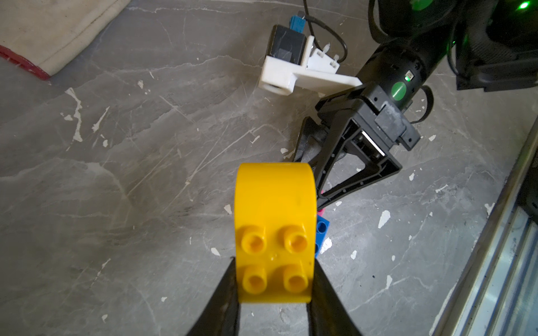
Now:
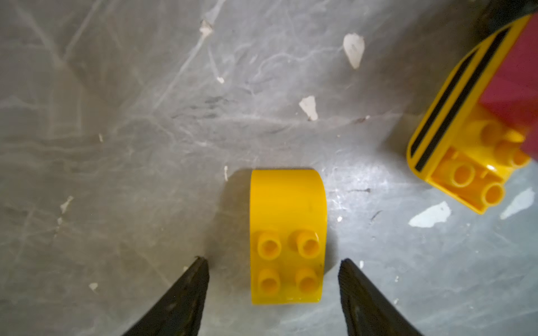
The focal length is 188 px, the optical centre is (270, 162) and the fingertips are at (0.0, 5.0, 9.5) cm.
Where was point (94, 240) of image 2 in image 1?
[114, 284]
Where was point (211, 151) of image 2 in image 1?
[184, 230]
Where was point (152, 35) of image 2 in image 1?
[166, 185]
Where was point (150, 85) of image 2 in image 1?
[161, 204]
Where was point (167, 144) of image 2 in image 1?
[164, 228]
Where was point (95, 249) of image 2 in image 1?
[113, 289]
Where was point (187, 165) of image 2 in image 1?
[172, 237]
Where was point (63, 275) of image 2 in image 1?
[88, 310]
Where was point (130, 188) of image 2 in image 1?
[141, 251]
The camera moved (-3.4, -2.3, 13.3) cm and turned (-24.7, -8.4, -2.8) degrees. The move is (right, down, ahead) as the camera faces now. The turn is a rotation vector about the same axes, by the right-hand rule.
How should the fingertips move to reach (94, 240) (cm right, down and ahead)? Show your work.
In image 1: (114, 284)
Lens distortion: small
With the camera's turn undone = (114, 284) rotated by (24.7, 8.4, 2.8) degrees = (170, 178)
Parallax in x = 170 - 94 = 76 px
Pixels from centre = 170 - 270 = -100 px
Depth = (focal length × move right - pixels from centre × move ahead) / parallax = (188 × (-3.4) - (-100) × 13.3) / 76 = (-639.2 - (-1330)) / 76 = 690.8 / 76 = 9.1 cm
Right of the camera ≈ -8.5 cm
Down from the camera ≈ 3.6 cm
From the fingertips = (right, down, depth) - fingertips = (-8.5, 3.6, 9.1) - (0.0, 5.0, 9.5) = (-8.5, -1.4, -0.4) cm
Between the fingers? no
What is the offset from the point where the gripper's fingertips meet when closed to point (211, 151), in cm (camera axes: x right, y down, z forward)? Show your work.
In image 1: (184, 230)
Lens distortion: small
With the camera's turn undone = (184, 230) rotated by (24.7, 8.4, 2.8) degrees = (218, 142)
Parallax in y = 142 - 151 = -9 px, too small to triangulate
Depth by eye ≈ 8.8 cm
Right of the camera = (x - centre x) × depth / focal length = (211 - 270) × 8.8 / 188 = -2.8 cm
Down from the camera = (y - centre y) × depth / focal length = (151 - 162) × 8.8 / 188 = -0.5 cm
From the fingertips = (right, down, depth) - fingertips = (-2.8, -0.5, 8.8) - (0.0, 5.0, 9.5) = (-2.8, -5.5, -0.7) cm
Between the fingers? no
